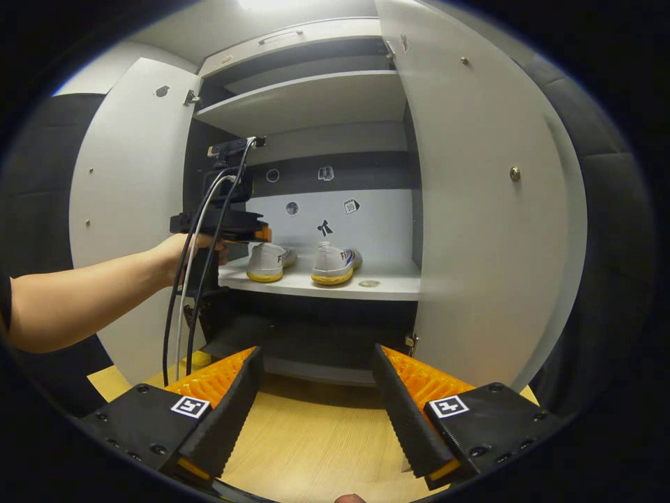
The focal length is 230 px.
* **farther target (the point at (398, 176), the point at (205, 327)):** the point at (398, 176)
* **the point at (207, 137) z distance from camera:** 43 cm
* **far object the point at (192, 155) vs the point at (352, 119):** the point at (352, 119)
* **depth at the point at (339, 399):** 38 cm
* **point-to-point distance the point at (205, 327)–the point at (207, 137):** 54 cm
* **the point at (281, 331) depth:** 51 cm
* **distance between the point at (398, 176) and the point at (281, 331):** 54 cm
